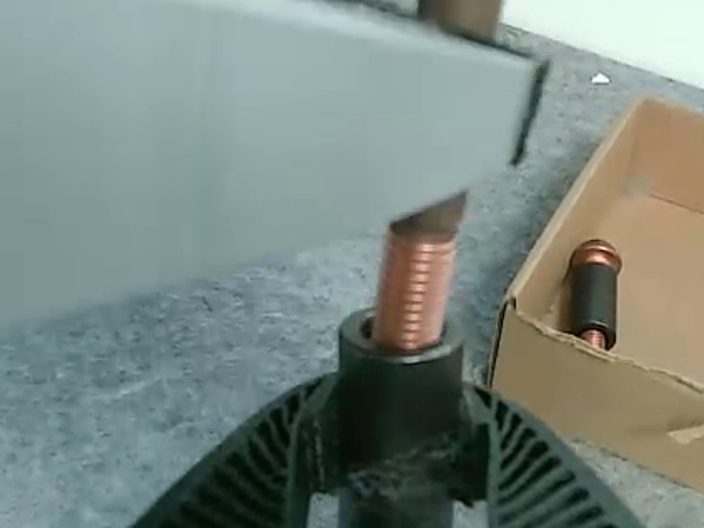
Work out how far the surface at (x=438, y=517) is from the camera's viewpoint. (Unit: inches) Approx. 4.3 in
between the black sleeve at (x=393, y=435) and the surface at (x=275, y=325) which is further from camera The surface at (x=275, y=325)
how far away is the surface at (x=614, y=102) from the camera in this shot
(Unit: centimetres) Approx. 43.0 cm
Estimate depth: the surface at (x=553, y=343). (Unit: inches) Approx. 9.2 in
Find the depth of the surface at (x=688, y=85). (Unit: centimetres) Approx. 44.7 cm
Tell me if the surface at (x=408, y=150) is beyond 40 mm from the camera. Yes
